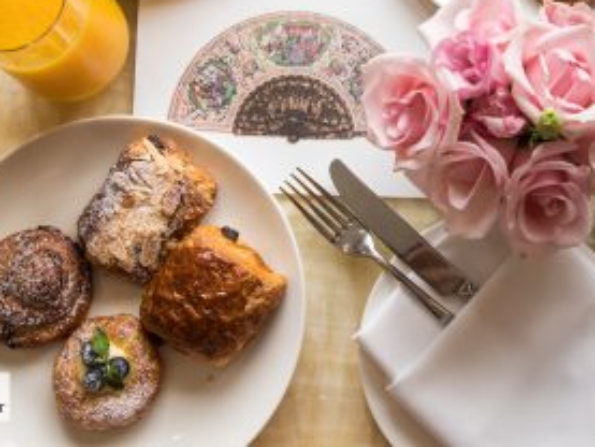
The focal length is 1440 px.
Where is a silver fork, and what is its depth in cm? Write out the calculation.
Position in the image: (349, 233)
Opposite edges: (288, 179), (447, 321)
Size in the image = √((447 - 288)² + (321 - 179)²) = 213 px
Real size ≈ 13.0 cm
Depth = focal length · real size / size in the image = 1440 · 13.0 / 213 = 87.9 cm
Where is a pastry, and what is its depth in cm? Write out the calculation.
Position in the image: (144, 207)
Opposite edges: (97, 263), (187, 155)
Size in the image = √((187 - 97)² + (263 - 155)²) = 141 px
Real size ≈ 8.5 cm
Depth = focal length · real size / size in the image = 1440 · 8.5 / 141 = 86.8 cm
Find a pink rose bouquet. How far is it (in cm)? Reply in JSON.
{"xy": [518, 119], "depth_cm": 70.2}
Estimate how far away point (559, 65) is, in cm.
69.6
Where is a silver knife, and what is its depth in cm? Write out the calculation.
Position in the image: (398, 235)
Opposite edges: (331, 170), (469, 297)
Size in the image = √((469 - 331)² + (297 - 170)²) = 188 px
Real size ≈ 11.3 cm
Depth = focal length · real size / size in the image = 1440 · 11.3 / 188 = 86.6 cm
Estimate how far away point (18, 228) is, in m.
0.886
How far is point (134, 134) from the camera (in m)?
0.886
